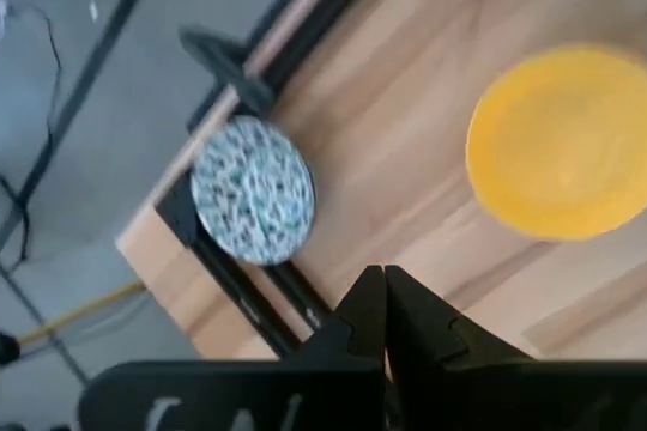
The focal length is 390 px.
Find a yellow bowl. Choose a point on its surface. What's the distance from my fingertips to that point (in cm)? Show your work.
Where the fingertips would meet: pixel (386, 287), depth ~ 11.0 cm
Yellow bowl: pixel (575, 135), depth ~ 27.6 cm
Ahead = object depth - fingertip depth = 27.6 - 11.0 = 16.6 cm
Right of the fingertips ~ 15.1 cm
Down from the fingertips ~ -7.9 cm
Straight-line distance = sqrt(ahead**2 + right**2 + down**2) = sqrt(16.6**2 + 15.1**2 + (-7.9)**2) = 23.8 cm
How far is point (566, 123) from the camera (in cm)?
27.7
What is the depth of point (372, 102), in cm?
32.4
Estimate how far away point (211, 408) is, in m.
0.035
